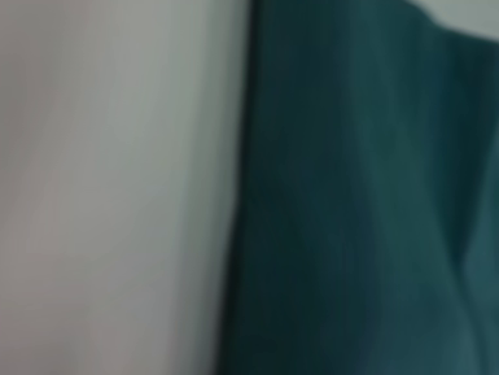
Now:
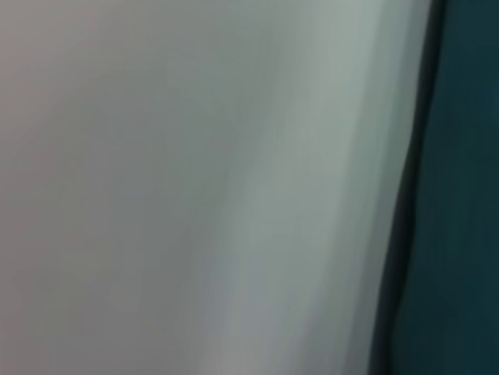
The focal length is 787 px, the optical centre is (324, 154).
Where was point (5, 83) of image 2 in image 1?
out of view
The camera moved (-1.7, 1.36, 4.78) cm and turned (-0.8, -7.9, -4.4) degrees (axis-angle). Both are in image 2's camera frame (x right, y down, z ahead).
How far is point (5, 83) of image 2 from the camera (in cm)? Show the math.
In image 1: out of view, so can't triangulate
Depth by eye: about 9.0 cm
